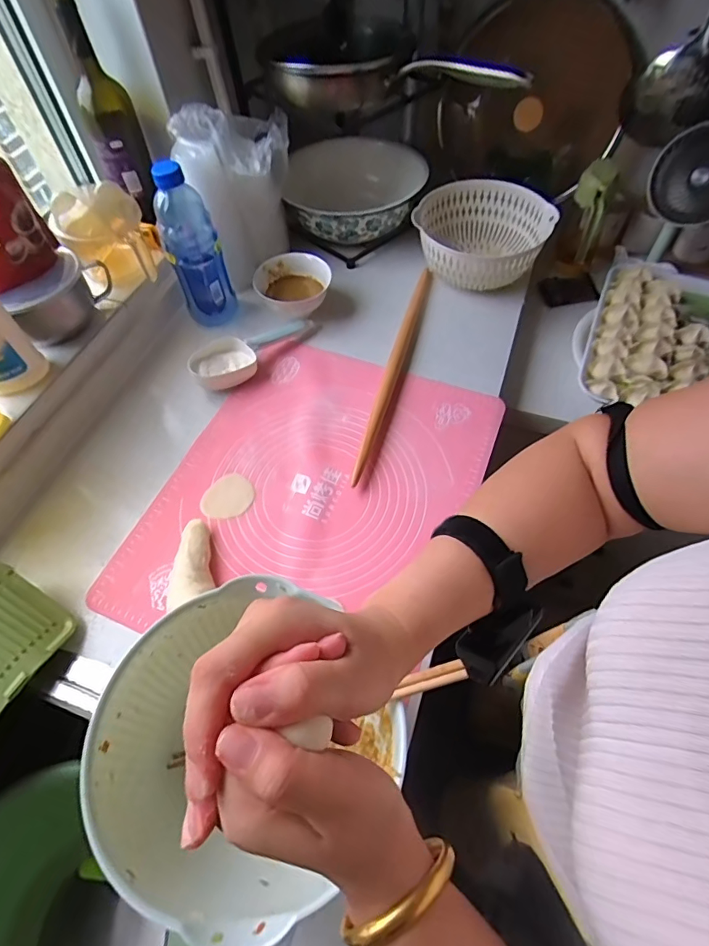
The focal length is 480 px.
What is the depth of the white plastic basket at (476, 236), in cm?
86.8
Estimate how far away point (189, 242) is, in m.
0.721
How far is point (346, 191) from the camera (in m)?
0.875
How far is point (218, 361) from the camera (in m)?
0.738
